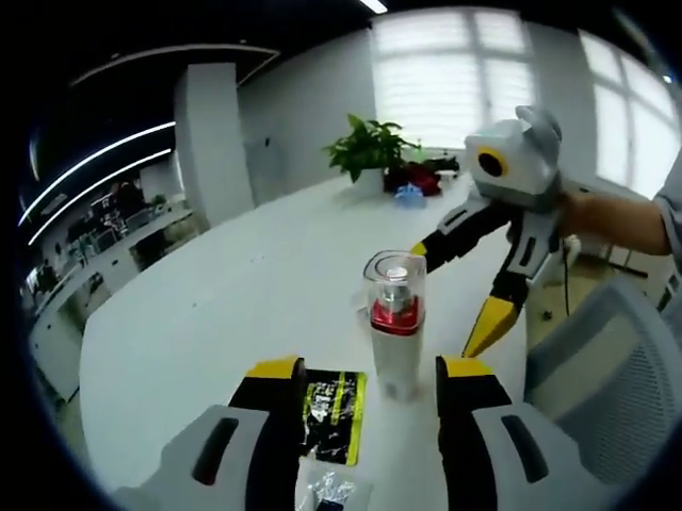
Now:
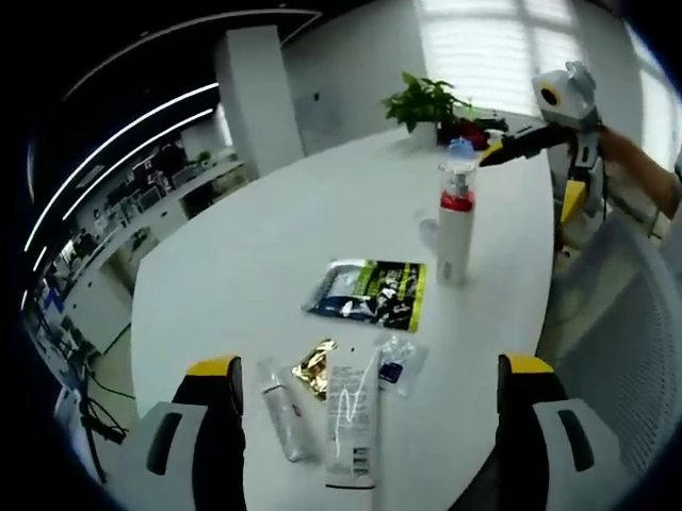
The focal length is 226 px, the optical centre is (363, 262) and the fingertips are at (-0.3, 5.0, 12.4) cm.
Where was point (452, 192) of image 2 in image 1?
[388, 306]
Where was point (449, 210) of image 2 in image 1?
[386, 333]
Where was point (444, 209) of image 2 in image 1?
[381, 331]
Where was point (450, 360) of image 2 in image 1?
[400, 495]
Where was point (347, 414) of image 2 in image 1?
out of view
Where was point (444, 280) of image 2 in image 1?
[389, 396]
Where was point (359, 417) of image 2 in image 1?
out of view
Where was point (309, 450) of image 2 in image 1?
out of view
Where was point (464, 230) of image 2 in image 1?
[409, 350]
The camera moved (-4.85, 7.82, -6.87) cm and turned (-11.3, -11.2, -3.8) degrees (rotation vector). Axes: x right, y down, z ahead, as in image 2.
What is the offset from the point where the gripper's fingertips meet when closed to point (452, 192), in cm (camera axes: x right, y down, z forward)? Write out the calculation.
Same point in image 1: (388, 306)
Lens distortion: too large to triangulate
Estimated depth ≈ 21.8 cm
Right of the camera ≈ 9.4 cm
Down from the camera ≈ -7.5 cm
Offset = (right, down, depth) - fingertips = (9.4, -7.5, 21.8) - (-0.3, 5.0, 12.4) = (9.7, -12.5, 9.4) cm
Between the fingers? no
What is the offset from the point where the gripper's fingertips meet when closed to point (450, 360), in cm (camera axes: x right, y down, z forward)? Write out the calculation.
Same point in image 1: (400, 495)
Lens distortion: too large to triangulate
Estimated depth ≈ 21.9 cm
Right of the camera ≈ 9.5 cm
Down from the camera ≈ 10.7 cm
Offset = (right, down, depth) - fingertips = (9.5, 10.7, 21.9) - (-0.3, 5.0, 12.4) = (9.8, 5.7, 9.5) cm
Between the fingers? no
